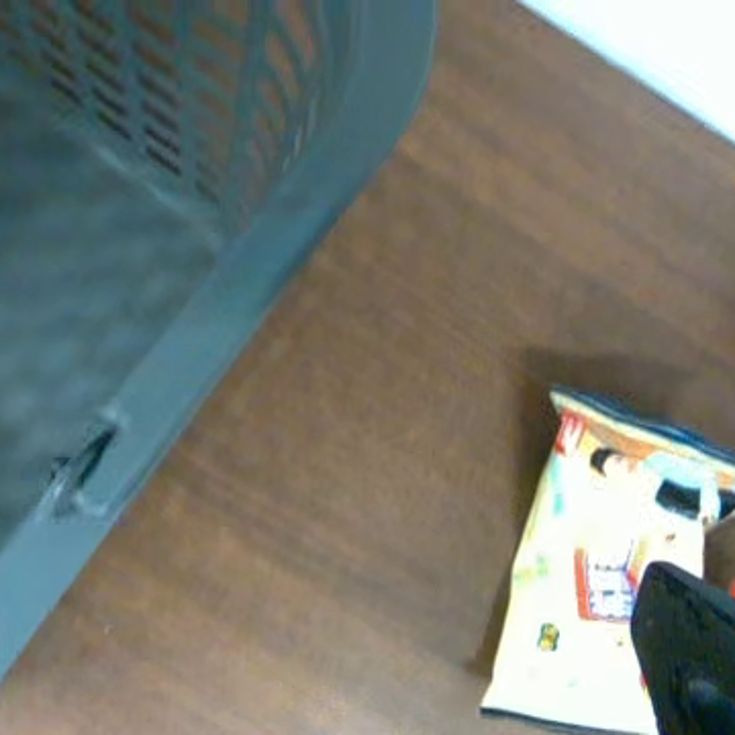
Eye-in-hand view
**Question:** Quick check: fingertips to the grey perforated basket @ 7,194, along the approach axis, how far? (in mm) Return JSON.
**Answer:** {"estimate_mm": 327}

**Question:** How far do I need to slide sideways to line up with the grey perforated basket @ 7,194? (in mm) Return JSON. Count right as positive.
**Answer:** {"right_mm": -184}

